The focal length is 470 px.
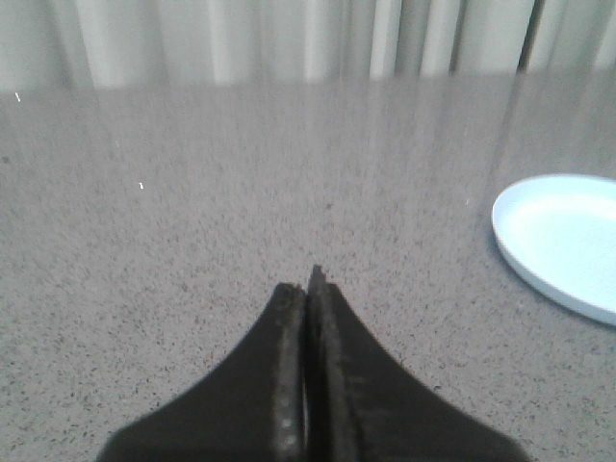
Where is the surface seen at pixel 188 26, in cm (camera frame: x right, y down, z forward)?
(-17.1, -26.0, 67.5)

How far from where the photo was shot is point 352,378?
75 millimetres

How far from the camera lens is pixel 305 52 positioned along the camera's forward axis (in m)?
0.707

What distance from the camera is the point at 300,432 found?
0.064m

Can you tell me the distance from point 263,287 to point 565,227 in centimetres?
26.7

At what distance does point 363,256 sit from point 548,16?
22.90 inches

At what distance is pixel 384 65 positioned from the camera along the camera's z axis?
734 mm

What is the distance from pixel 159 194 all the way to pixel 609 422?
39.7 centimetres

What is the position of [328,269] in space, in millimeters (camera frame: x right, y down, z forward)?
(16, 48, 372)

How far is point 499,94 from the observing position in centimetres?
68.4

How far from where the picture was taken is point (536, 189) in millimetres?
443

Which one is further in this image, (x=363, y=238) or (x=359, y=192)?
(x=359, y=192)

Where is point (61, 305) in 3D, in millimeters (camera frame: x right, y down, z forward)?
(-178, 69, 341)

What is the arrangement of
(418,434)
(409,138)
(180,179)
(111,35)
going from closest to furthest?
1. (418,434)
2. (180,179)
3. (409,138)
4. (111,35)

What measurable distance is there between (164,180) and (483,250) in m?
0.316

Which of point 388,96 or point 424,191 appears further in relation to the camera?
point 388,96

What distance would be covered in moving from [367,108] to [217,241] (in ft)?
1.094

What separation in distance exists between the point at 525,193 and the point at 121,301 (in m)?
0.357

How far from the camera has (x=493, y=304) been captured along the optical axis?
0.342m

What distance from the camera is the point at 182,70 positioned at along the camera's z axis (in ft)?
2.339

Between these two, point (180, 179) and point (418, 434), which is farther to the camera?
point (180, 179)

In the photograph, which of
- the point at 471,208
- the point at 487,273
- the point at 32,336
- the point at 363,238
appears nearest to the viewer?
the point at 32,336

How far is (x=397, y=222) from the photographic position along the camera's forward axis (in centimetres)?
42.5
